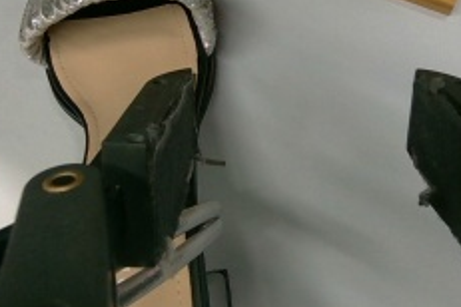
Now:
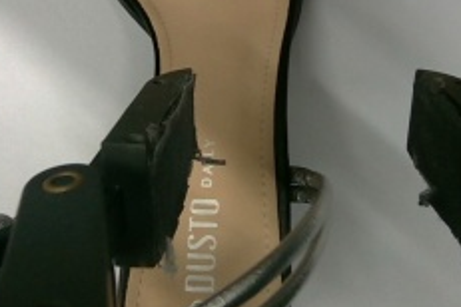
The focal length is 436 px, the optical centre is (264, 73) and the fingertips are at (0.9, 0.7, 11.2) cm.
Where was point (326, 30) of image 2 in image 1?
[240, 97]
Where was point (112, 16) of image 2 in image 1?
[63, 126]
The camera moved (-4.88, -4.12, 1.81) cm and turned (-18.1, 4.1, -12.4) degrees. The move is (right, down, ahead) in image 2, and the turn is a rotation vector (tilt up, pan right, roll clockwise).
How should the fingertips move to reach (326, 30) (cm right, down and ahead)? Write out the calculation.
Match in image 1: (240, 97)
Lens distortion: small
Corrected for the turn = (240, 97) rotated by (18.1, -4.1, 12.4) degrees = (218, -52)
Parallax in x = 218 - 326 = -108 px
Pixels from centre = 218 - 264 = -46 px
Depth = (focal length * move right - pixels from centre * move ahead) / parallax = (436 * (-4.88) - (-46) * 1.81) / (-108) = (-2127.68 - (-83.26)) / (-108) = -2044.42 / (-108) = 18.9 cm
Right of the camera = (x - centre x) * depth / focal length = (326 - 264) * 18.9 / 436 = 2.7 cm
Down from the camera = (y - centre y) * depth / focal length = (30 - 73) * 18.9 / 436 = -1.9 cm
From the fingertips = (right, down, depth) - fingertips = (2.7, -1.9, 18.9) - (0.9, 0.7, 11.2) = (1.8, -2.6, 7.7) cm
Between the fingers? no
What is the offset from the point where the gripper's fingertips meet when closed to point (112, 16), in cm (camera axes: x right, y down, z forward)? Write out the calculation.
Match in image 1: (63, 126)
Lens distortion: small
Corrected for the turn = (63, 126) rotated by (18.1, -4.1, 12.4) degrees = (26, -64)
Parallax in x = 26 - 112 = -86 px
Pixels from centre = 26 - 264 = -238 px
Depth = (focal length * move right - pixels from centre * move ahead) / parallax = (436 * (-4.88) - (-238) * 1.81) / (-86) = (-2127.68 - (-430.78)) / (-86) = -1696.9 / (-86) = 19.7 cm
Right of the camera = (x - centre x) * depth / focal length = (112 - 264) * 19.7 / 436 = -6.9 cm
Down from the camera = (y - centre y) * depth / focal length = (16 - 73) * 19.7 / 436 = -2.6 cm
From the fingertips = (right, down, depth) - fingertips = (-6.9, -2.6, 19.7) - (0.9, 0.7, 11.2) = (-7.8, -3.3, 8.5) cm
Between the fingers? no
